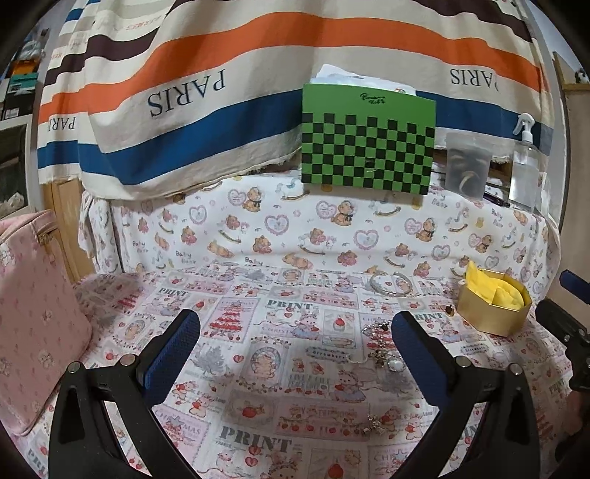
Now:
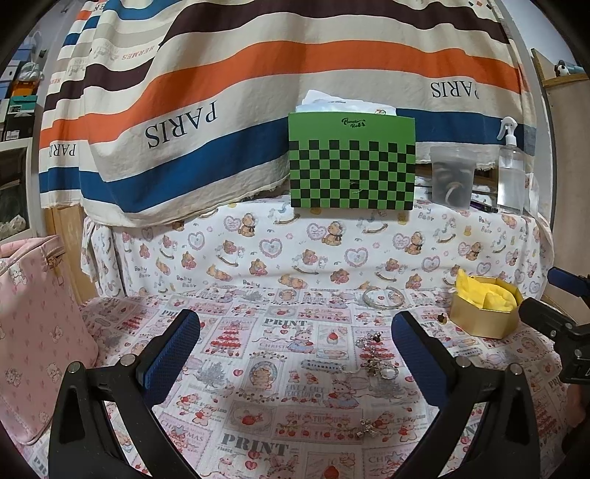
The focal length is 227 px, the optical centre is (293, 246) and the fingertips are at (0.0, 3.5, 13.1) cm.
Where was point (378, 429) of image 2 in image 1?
[385, 426]
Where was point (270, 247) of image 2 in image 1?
[276, 224]
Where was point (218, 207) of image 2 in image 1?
[222, 180]
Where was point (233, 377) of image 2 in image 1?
[233, 364]
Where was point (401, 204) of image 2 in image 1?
[417, 188]
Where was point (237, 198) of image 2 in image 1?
[242, 171]
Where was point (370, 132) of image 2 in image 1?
[389, 110]
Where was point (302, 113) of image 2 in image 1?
[318, 85]
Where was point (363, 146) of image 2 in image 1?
[381, 124]
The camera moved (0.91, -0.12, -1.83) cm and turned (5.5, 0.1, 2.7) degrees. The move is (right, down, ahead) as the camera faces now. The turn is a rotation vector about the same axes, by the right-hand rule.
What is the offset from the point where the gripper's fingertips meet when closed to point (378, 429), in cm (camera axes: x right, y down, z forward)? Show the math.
Same point in image 1: (385, 426)
Lens distortion: significant, but it mostly cancels in the depth
Without the rotation = (385, 426) rotated by (-5.5, -0.1, -2.7) degrees = (402, 459)
Parallax in y = 459 - 429 = 30 px
Pixels from centre = 459 - 246 = 213 px
Depth = (focal length * move down - pixels from centre * move ahead) / parallax = (227 * (-0.12) - 213 * (-1.83)) / 30 = (-27.24 - (-389.79)) / 30 = 362.55 / 30 = 12.1 cm
Right of the camera ~ 6.5 cm
Down from the camera ~ 14.0 cm
From the fingertips = (right, down, depth) - fingertips = (6.5, 14.0, 12.1) - (0.0, 3.5, 13.1) = (6.5, 10.5, -1.0) cm
Would closing now pinch that exact spot? no
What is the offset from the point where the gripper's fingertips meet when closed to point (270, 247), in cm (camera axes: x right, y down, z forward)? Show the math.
Same point in image 1: (276, 224)
Lens distortion: small
Without the rotation = (276, 224) rotated by (-5.5, -0.1, -2.7) degrees = (275, 247)
Parallax in x = 275 - 270 = 5 px, too small to triangulate
Depth by eye ~ 34.9 cm
Right of the camera = (x - centre x) * depth / focal length = (270 - 293) * 34.9 / 227 = -3.5 cm
Down from the camera = (y - centre y) * depth / focal length = (247 - 246) * 34.9 / 227 = 0.2 cm
From the fingertips = (right, down, depth) - fingertips = (-3.5, 0.2, 34.9) - (0.0, 3.5, 13.1) = (-3.5, -3.3, 21.8) cm
Would closing now pinch that exact spot? no
